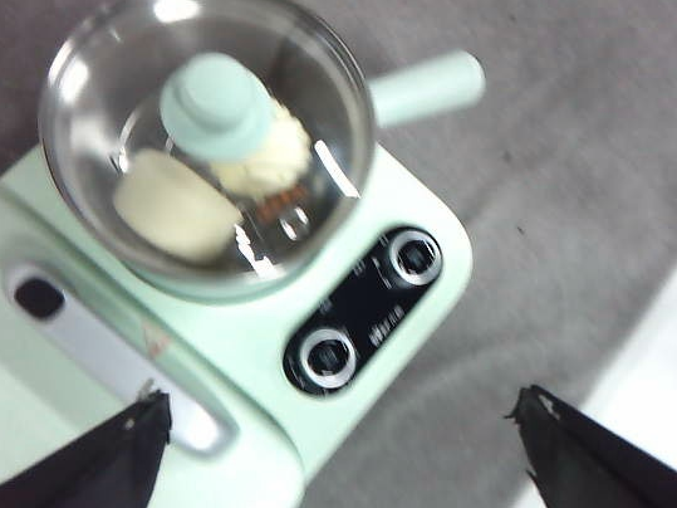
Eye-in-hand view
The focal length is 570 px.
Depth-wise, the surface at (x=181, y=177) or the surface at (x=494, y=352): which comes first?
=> surface at (x=181, y=177)
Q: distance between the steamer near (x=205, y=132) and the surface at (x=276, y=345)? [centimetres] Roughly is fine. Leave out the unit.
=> 15
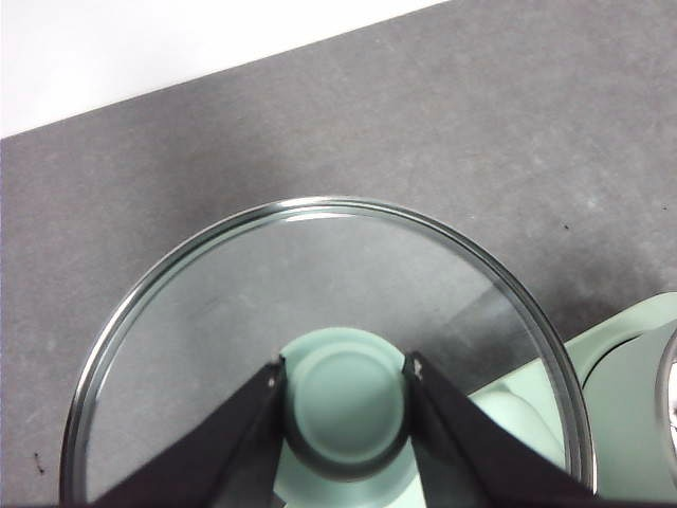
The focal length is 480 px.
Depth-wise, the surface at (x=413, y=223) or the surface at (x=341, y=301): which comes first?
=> surface at (x=413, y=223)
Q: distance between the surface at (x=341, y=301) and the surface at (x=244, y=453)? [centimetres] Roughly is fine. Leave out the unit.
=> 31
